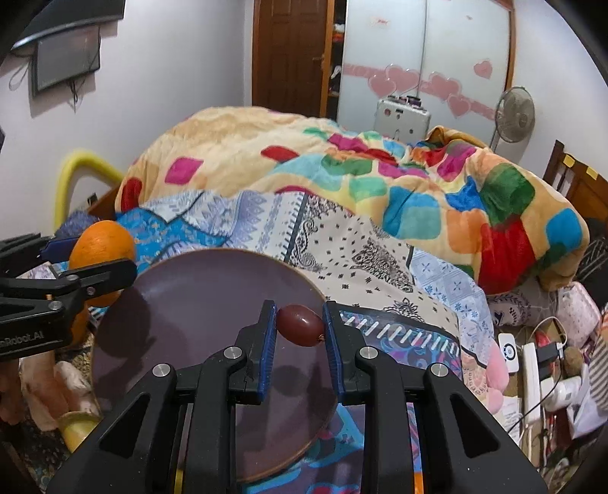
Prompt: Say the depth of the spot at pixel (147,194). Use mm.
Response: 521

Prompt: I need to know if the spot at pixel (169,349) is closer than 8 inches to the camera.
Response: yes

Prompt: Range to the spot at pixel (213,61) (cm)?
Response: 149.9

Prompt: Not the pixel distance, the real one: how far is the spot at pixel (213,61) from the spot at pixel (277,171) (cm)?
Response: 205.1

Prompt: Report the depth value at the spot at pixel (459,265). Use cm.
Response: 33.8

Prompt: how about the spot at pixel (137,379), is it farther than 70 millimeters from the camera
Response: yes

